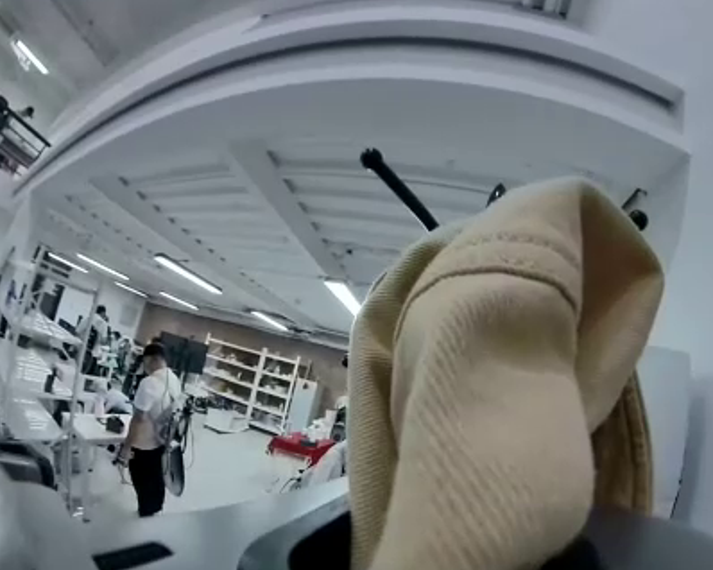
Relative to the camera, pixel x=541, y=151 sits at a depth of 0.777 m.
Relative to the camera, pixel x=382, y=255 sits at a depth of 2.533 m.
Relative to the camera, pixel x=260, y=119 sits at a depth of 1.132 m.
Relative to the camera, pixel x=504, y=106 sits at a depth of 0.711 m.
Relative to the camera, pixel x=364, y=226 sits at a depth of 2.180 m.
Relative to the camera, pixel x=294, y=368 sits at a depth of 4.895 m.
